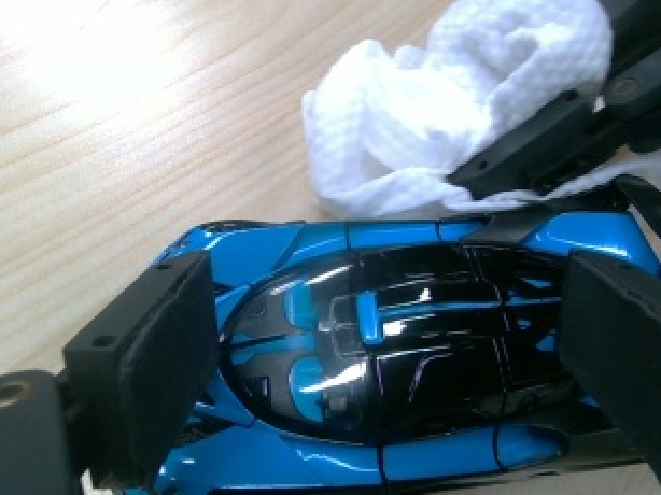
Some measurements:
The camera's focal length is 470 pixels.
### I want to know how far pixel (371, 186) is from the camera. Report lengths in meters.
approx. 0.121 meters

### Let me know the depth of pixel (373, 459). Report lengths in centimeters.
approx. 9.3 centimeters

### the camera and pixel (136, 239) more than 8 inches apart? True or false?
false

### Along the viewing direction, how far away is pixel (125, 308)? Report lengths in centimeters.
approx. 7.2 centimeters

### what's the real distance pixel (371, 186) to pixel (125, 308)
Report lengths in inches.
approx. 2.7 inches

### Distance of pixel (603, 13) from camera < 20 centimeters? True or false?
true

